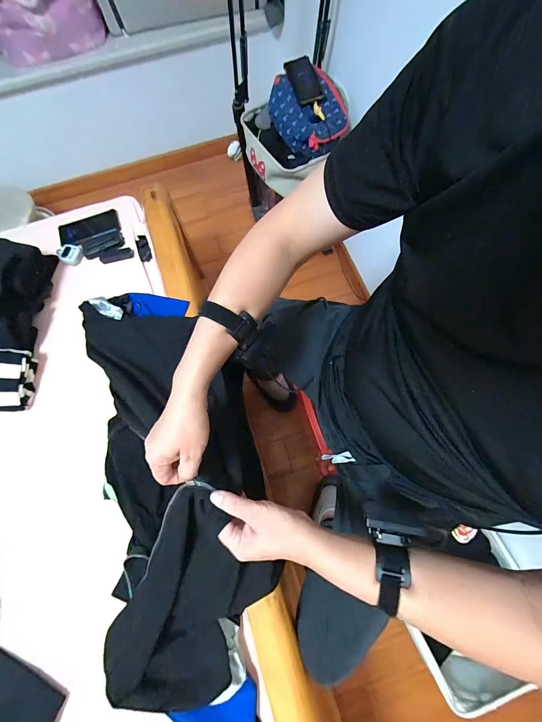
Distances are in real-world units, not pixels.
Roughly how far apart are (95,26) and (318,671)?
6.169 feet

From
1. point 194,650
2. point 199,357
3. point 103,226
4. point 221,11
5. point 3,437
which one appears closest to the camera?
point 199,357

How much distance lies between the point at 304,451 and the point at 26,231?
1.103m

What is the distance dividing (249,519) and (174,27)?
5.304ft

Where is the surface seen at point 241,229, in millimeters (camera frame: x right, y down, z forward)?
(-157, -718, 1596)

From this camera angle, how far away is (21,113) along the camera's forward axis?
4.167ft

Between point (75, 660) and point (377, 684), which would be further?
point (377, 684)

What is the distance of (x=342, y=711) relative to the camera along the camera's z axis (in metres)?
0.886

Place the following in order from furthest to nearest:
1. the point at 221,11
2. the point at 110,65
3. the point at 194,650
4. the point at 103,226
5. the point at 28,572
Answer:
the point at 110,65 > the point at 221,11 > the point at 103,226 > the point at 28,572 > the point at 194,650

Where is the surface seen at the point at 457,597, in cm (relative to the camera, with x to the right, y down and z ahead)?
(18.4, 23.2, 29.9)

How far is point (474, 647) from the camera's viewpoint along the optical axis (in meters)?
0.280

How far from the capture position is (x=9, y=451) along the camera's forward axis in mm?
683

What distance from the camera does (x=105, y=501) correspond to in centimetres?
63.5

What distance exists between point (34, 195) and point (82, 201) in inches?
7.63

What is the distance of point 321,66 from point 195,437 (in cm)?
113.8

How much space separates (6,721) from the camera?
53.7cm

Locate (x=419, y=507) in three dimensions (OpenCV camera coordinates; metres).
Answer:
(0.213, 0.209, 0.433)

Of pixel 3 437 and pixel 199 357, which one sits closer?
pixel 199 357

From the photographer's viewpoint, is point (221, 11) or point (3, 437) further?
point (221, 11)

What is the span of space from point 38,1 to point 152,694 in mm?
1746

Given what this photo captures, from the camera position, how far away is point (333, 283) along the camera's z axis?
1.256 metres

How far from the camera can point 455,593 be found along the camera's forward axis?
302 millimetres

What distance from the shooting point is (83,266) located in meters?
0.809
